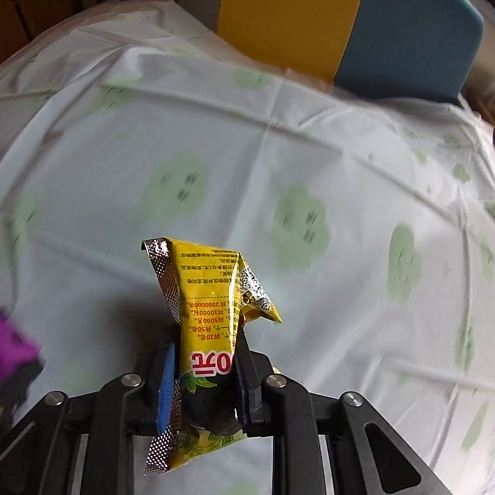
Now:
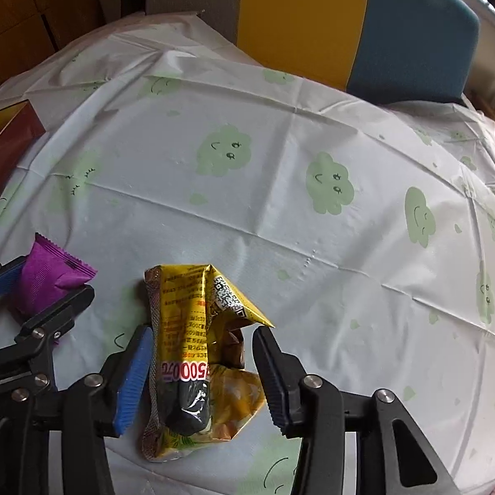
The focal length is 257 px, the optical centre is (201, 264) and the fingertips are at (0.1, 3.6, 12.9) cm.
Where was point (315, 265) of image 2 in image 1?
[269, 342]
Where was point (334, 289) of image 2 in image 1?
[291, 364]
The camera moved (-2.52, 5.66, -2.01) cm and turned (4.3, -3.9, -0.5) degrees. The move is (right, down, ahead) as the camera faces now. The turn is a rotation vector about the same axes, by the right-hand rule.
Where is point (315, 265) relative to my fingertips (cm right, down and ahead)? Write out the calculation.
Match in image 1: (269, 342)
Lens distortion: small
With the camera's turn undone = (269, 342) rotated by (-4.3, 3.9, 0.5) degrees = (289, 366)
Shift in y = 366 - 265 = 101 px
Pixels from centre = 366 - 264 = 102 px
Depth = (focal length * move down - pixels from centre * move ahead) / shift = (257 * 5.66 - 102 * (-2.01)) / 101 = (1454.62 - (-205.02)) / 101 = 1659.64 / 101 = 16.4 cm
Right of the camera ≈ 7.8 cm
Down from the camera ≈ 0.1 cm
Offset = (right, down, depth) - fingertips = (7.8, 0.1, 16.4) - (0.1, 3.6, 12.9) = (7.7, -3.5, 3.5) cm
Between the fingers? no
